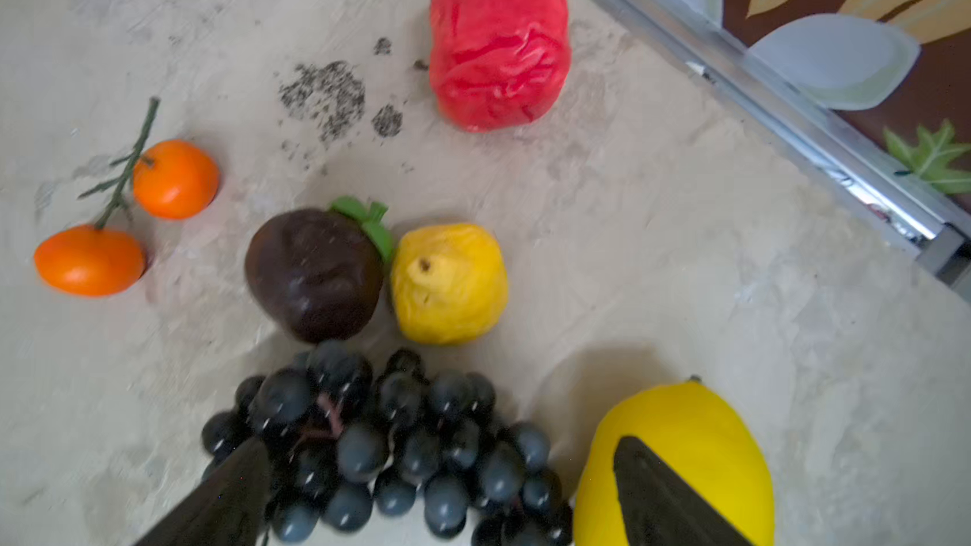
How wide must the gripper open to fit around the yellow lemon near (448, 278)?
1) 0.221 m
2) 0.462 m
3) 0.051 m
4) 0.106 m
3
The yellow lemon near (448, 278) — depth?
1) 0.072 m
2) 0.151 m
2
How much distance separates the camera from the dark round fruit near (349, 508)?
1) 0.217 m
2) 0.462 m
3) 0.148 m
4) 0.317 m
3
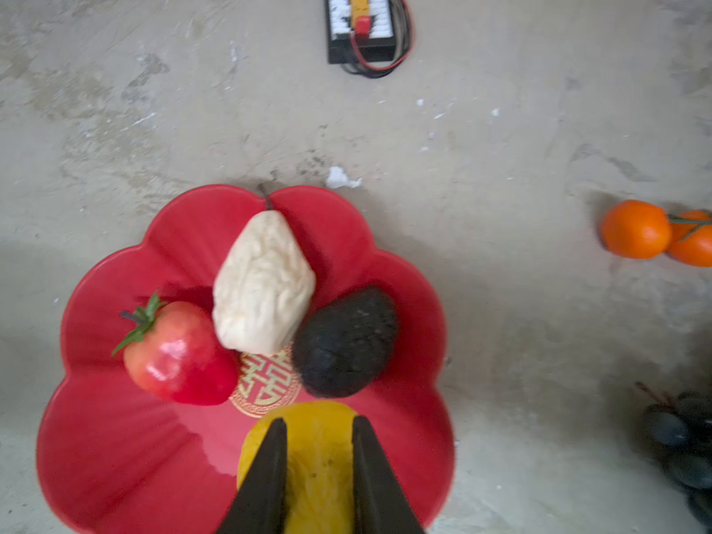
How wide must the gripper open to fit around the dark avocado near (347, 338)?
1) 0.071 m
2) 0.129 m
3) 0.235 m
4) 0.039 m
1
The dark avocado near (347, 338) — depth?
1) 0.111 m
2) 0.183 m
2
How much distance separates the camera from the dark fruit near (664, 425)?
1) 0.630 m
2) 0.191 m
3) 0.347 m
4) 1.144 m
2
